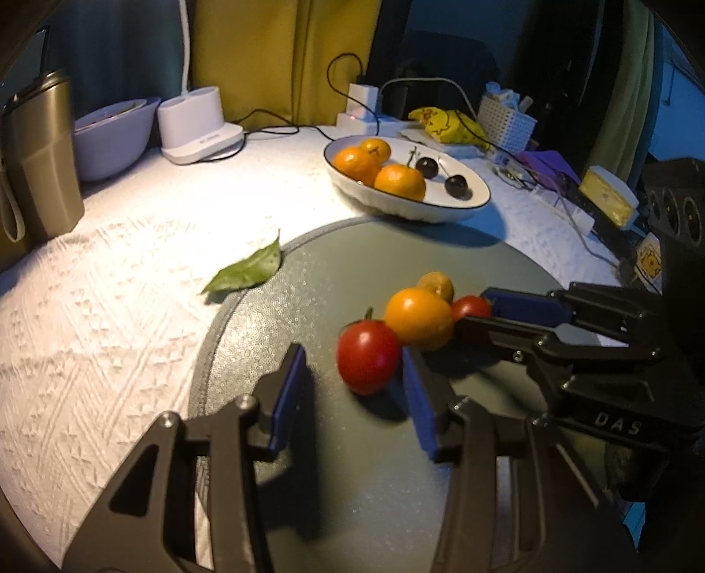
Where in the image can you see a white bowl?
(476,205)

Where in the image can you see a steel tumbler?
[40, 159]

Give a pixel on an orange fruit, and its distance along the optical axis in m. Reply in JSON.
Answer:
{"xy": [419, 318], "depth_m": 0.125}

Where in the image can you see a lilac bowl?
(115, 137)

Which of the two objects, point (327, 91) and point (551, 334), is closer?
point (551, 334)

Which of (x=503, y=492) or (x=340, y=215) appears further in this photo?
(x=340, y=215)

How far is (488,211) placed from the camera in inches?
11.10

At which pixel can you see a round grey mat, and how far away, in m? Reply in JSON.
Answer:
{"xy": [353, 441], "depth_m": 0.107}

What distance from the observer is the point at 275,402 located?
0.078m

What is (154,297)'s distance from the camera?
13.6cm

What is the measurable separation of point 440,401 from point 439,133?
416 mm

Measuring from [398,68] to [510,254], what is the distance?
17.80 inches

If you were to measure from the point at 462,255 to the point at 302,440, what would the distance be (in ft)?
0.594

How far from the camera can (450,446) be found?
6.2 centimetres

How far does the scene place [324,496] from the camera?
88 millimetres

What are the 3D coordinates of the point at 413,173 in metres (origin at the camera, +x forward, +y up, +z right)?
(0.201, 0.090, 0.051)

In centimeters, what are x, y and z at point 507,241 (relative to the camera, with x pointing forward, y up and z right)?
(24.5, 4.4, 16.4)

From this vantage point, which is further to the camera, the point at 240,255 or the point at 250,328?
the point at 240,255

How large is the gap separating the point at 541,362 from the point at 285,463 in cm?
11.6

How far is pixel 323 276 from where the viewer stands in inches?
6.69

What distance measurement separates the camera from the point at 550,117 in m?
0.667

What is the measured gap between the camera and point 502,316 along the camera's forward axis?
0.486 feet

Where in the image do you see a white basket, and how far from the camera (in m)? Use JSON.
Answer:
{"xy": [507, 121], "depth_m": 0.385}
